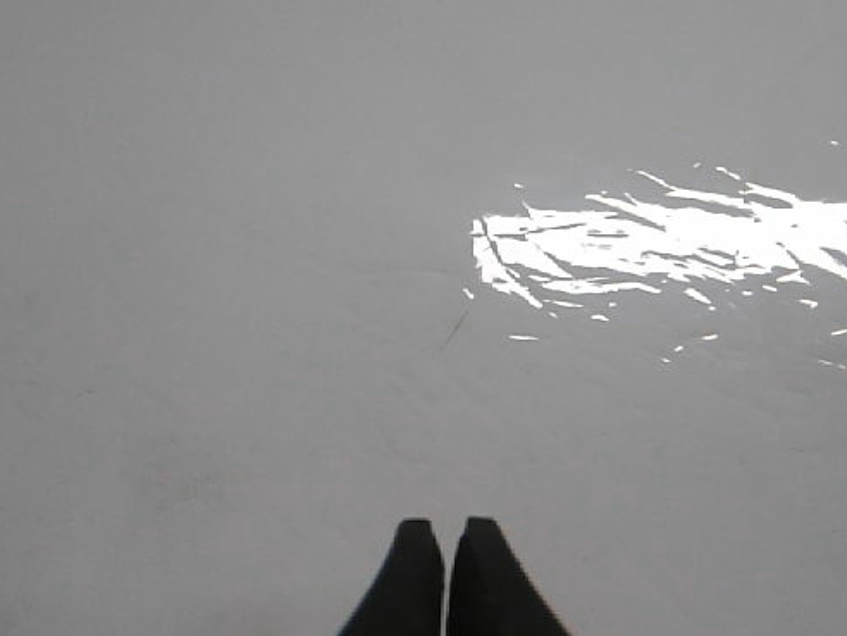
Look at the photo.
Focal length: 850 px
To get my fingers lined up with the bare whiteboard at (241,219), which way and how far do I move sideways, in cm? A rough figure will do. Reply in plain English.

Taken left-right from the claw, the bare whiteboard at (241,219) is located 7 centimeters to the left.

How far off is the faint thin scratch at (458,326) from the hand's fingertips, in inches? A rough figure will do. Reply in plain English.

The gap from the gripper tips to the faint thin scratch at (458,326) is around 7 inches.

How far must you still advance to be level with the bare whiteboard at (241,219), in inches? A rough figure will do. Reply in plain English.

The axial distance from the jaws to the bare whiteboard at (241,219) is 8 inches.

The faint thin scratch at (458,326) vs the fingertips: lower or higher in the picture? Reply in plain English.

In the picture, the faint thin scratch at (458,326) appears higher than the fingertips.

